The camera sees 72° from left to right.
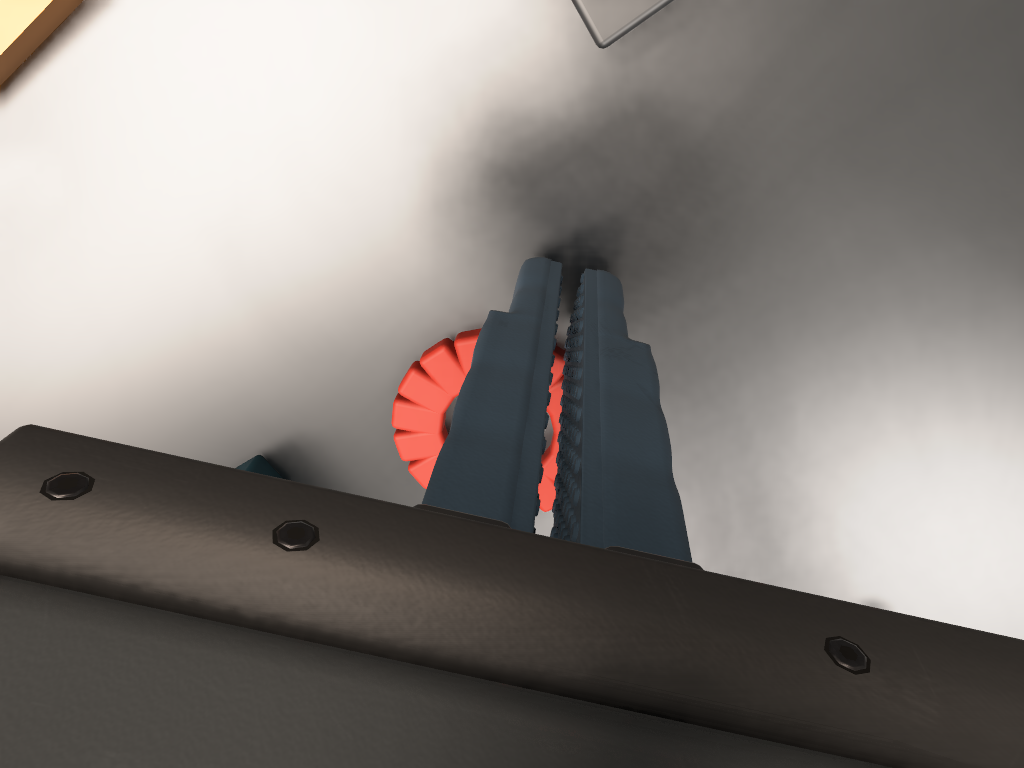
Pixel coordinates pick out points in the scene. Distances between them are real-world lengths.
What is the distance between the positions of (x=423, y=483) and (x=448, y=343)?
53 millimetres

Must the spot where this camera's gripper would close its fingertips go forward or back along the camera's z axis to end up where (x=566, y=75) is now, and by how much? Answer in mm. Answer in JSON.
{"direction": "back", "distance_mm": 24}

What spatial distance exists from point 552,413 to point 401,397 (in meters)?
0.049

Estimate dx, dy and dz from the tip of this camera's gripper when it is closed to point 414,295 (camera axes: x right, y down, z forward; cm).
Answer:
(-4.5, -0.3, 0.9)

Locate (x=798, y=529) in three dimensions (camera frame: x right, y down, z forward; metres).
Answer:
(0.099, 0.050, 0.243)

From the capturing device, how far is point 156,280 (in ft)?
0.728

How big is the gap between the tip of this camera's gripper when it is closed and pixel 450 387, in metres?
0.045

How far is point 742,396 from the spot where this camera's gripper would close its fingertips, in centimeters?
6.5

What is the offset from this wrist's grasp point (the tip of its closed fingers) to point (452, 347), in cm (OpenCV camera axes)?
(-3.4, 1.3, 1.1)

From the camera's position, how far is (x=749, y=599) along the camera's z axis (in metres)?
0.077

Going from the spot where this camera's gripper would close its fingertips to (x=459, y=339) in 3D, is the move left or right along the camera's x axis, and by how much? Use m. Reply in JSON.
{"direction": "left", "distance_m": 0.031}

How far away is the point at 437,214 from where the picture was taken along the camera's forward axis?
203mm

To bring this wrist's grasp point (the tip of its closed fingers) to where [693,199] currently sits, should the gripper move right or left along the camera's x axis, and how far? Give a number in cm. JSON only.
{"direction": "right", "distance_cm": 3.5}

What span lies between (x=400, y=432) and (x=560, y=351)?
6.0 centimetres

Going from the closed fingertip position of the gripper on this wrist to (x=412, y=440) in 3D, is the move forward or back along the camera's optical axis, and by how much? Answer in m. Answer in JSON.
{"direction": "forward", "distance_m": 0.025}

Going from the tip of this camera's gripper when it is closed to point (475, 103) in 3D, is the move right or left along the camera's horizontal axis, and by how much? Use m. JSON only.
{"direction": "left", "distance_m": 0.025}

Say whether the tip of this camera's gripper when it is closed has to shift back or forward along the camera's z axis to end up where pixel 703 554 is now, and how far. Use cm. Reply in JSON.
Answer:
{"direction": "forward", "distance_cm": 4.6}

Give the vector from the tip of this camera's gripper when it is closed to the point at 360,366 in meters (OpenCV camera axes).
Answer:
(-0.065, 0.018, 0.023)

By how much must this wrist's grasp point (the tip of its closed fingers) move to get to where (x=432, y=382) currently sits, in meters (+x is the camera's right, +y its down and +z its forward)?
(-0.040, 0.023, 0.014)

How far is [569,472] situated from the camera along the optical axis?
12.8cm
